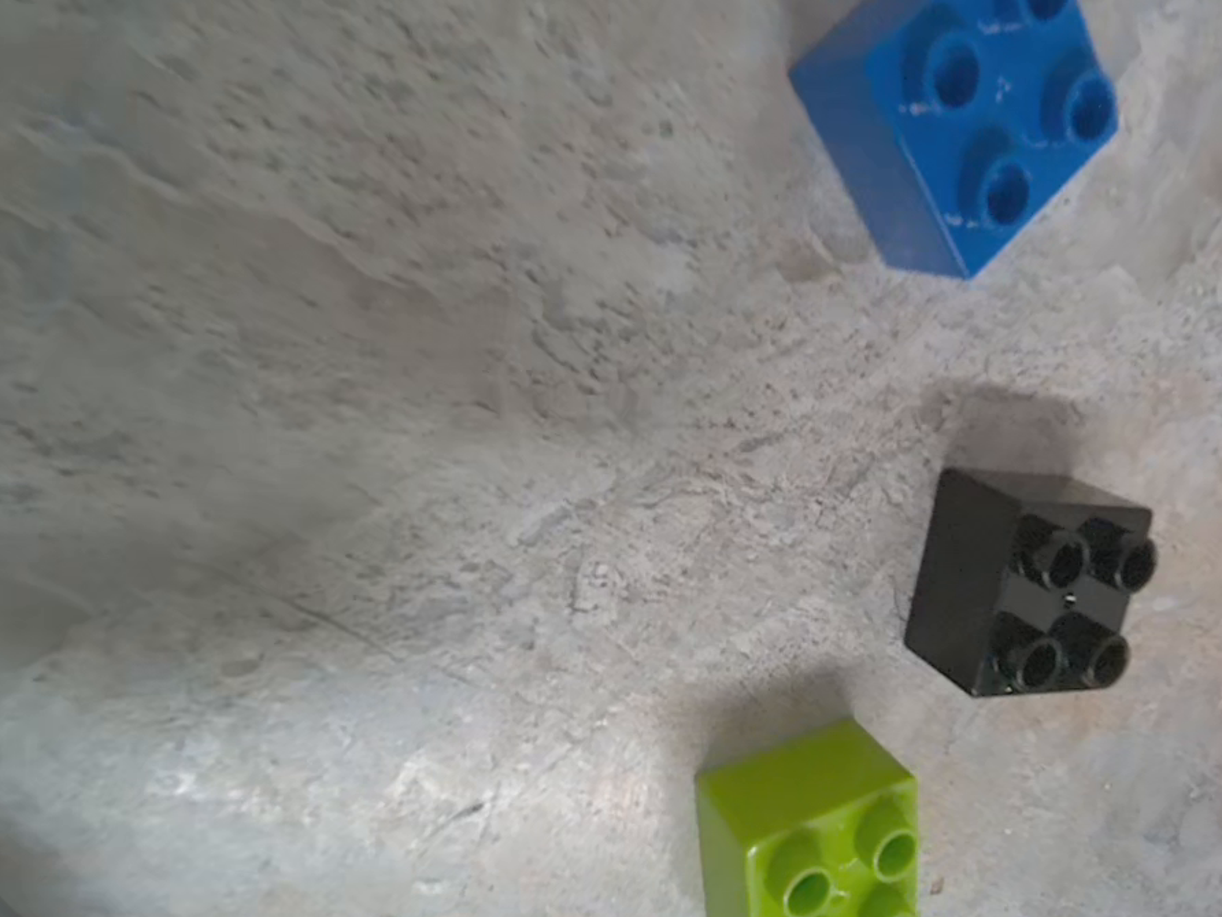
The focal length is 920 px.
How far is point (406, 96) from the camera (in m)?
0.102
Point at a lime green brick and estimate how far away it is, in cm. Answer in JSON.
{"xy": [815, 809], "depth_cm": 14.1}
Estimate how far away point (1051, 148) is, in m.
0.123
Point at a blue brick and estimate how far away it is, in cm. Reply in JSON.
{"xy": [952, 89], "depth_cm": 11.3}
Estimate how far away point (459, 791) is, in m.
0.131
